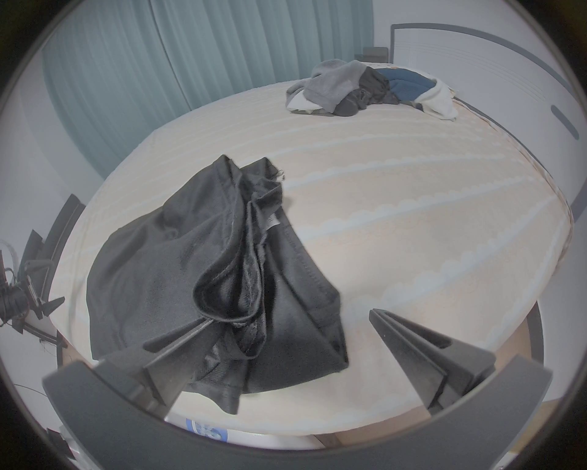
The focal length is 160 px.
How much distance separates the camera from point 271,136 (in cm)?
26.5

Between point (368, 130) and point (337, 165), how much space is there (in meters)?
0.135

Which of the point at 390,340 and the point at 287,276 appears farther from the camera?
the point at 287,276

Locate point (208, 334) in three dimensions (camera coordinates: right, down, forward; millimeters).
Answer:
(-47, 55, 73)

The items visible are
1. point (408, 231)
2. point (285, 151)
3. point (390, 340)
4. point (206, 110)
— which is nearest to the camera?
point (390, 340)

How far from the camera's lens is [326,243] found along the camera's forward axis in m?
0.134

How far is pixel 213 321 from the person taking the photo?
0.079m

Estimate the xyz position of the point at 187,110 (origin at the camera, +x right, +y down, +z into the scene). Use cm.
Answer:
(-95.0, -111.4, 102.2)

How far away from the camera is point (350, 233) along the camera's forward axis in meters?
0.135

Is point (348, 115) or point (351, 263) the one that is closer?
point (351, 263)

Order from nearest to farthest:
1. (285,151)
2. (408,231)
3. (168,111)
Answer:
(408,231)
(285,151)
(168,111)

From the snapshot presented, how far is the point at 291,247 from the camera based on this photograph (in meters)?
0.136

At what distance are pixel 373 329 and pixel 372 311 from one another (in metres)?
0.018

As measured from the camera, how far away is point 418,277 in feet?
0.338

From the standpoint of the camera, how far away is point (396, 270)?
110 mm

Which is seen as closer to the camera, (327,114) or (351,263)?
(351,263)

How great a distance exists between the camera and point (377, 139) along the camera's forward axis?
0.217 m

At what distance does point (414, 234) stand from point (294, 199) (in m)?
0.125

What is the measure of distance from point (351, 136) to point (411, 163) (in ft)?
0.352

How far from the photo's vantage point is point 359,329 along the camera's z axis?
0.094 meters

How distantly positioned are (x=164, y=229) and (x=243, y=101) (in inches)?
28.66

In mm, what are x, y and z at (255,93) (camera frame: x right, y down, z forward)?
(-199, -749, 657)

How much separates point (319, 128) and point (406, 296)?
0.955 ft
